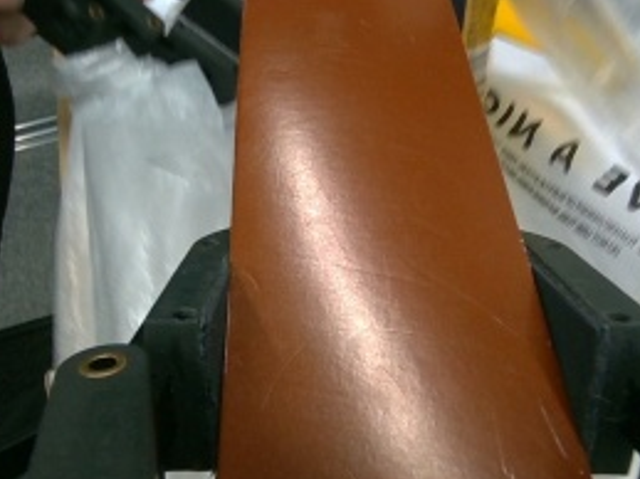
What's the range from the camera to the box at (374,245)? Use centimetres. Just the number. 9
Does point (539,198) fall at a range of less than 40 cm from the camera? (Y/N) Y
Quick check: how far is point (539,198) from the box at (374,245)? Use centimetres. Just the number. 14
